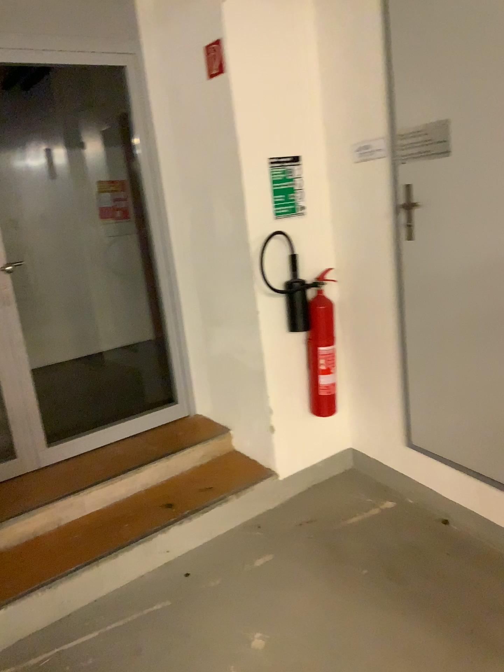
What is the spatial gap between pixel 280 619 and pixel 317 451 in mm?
1050

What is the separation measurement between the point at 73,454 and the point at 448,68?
2.50 metres

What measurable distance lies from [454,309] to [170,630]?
1635 mm

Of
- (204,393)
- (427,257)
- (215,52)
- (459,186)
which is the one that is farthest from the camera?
(204,393)

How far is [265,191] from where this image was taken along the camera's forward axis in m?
2.61

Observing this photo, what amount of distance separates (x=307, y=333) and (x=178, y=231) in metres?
0.97

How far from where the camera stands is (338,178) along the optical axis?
272 cm

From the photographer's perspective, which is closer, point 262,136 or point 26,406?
point 262,136

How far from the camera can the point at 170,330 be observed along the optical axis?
328 centimetres

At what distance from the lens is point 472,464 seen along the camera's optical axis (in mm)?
2312

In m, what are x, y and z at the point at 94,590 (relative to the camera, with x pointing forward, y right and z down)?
(2.28, -0.64, 1.07)

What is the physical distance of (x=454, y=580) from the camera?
216 centimetres

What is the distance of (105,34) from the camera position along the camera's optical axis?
2.82m

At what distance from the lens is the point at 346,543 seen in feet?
8.05

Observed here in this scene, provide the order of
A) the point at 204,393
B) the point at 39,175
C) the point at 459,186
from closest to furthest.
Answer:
the point at 459,186
the point at 204,393
the point at 39,175

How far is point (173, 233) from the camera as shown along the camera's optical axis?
3.15 metres

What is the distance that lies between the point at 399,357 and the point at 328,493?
81 centimetres

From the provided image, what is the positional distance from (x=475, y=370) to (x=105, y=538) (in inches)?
66.8

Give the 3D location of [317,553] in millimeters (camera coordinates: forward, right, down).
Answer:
(2404, 288, 970)

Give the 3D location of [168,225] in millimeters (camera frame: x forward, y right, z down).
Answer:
(3139, -466, -579)

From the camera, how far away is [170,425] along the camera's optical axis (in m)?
3.27

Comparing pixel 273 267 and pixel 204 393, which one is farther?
pixel 204 393
